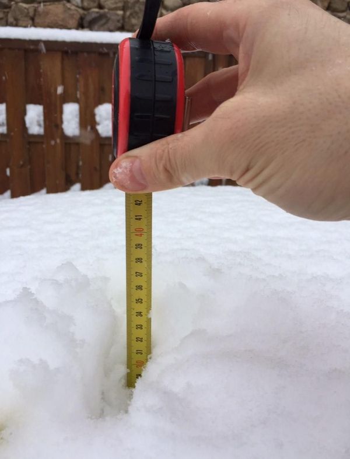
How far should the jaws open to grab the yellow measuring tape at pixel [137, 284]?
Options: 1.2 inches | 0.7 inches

0.7 inches

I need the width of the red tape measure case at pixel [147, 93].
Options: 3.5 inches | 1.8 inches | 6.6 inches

1.8 inches

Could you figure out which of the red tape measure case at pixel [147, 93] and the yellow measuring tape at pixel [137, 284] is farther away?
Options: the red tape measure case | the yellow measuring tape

the yellow measuring tape

